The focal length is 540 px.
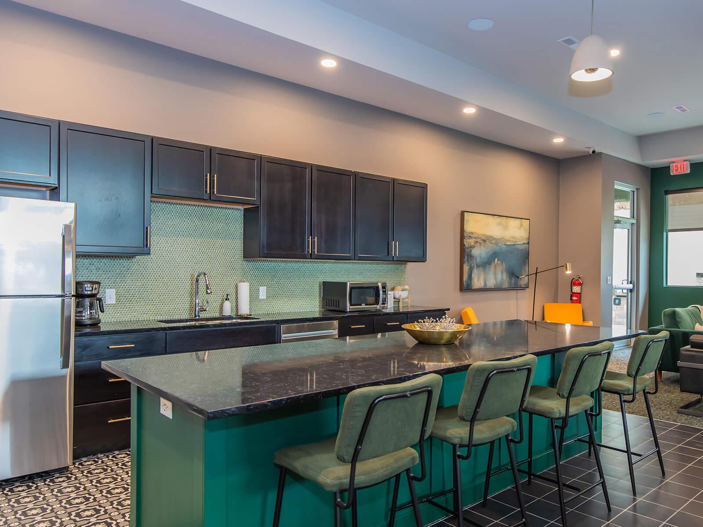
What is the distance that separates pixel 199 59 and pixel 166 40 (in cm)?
37

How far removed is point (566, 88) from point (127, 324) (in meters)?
5.40

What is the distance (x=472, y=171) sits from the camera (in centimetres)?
709

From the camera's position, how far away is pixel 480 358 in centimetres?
266

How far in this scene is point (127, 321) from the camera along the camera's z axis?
432 cm

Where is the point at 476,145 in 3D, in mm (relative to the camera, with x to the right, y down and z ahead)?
(1685, -1582, 7142)

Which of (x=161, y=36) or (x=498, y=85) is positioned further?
(x=498, y=85)

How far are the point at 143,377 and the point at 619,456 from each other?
10.9 feet

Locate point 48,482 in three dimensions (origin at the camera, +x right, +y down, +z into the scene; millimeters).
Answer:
(-1861, 1355, 3406)

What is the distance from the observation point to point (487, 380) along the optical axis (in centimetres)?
224

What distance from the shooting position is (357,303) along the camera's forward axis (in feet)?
17.2

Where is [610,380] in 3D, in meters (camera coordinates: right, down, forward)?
(1.71, 0.78, 3.42)

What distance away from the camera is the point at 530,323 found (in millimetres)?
4574

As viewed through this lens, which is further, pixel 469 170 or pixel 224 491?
pixel 469 170

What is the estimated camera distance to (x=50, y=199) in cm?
387

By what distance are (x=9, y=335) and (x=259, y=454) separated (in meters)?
2.07

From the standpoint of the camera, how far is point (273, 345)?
3.16 metres

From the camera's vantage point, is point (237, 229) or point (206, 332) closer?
point (206, 332)

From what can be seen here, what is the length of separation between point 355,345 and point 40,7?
3.25 m

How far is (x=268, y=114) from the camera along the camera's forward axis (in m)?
5.14

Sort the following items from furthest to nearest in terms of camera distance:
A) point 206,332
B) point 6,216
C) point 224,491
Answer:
point 206,332 → point 6,216 → point 224,491

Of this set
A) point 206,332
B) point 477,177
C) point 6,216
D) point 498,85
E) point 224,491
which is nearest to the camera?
point 224,491

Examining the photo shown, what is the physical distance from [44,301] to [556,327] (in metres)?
3.64
